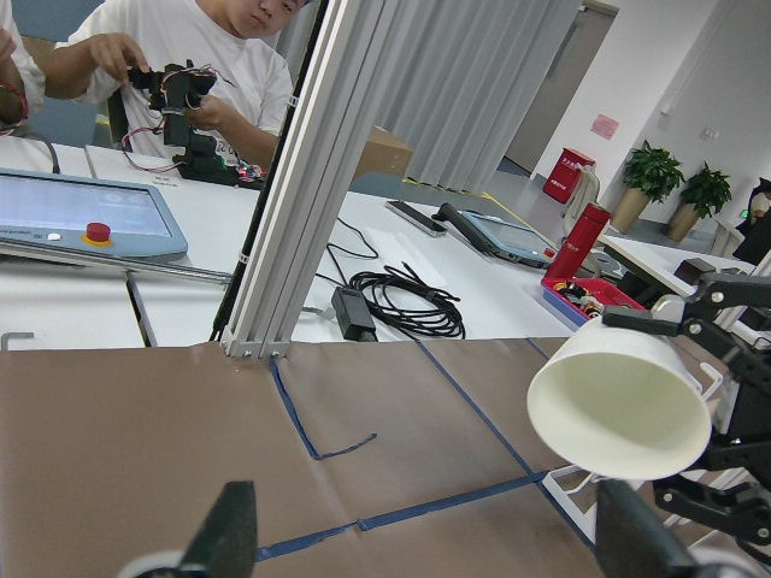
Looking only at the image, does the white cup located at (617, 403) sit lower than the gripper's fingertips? No
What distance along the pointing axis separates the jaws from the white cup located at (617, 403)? 20.0 cm
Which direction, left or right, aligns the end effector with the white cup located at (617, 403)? Right
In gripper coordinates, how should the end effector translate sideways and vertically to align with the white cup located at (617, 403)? Right by 13.4 cm, then down by 3.8 cm
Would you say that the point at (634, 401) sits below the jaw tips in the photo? No
